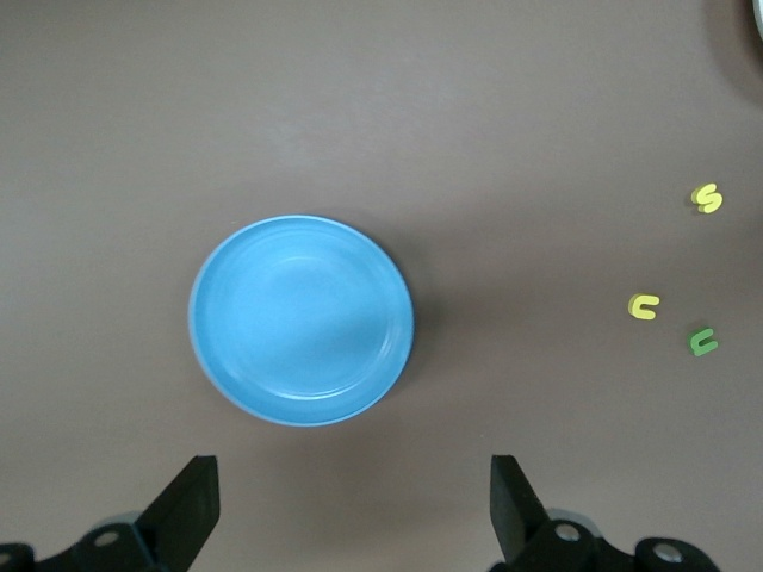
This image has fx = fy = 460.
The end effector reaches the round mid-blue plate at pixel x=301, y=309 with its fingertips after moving 0.068 m to the left, 0.022 m up and 0.266 m forward.
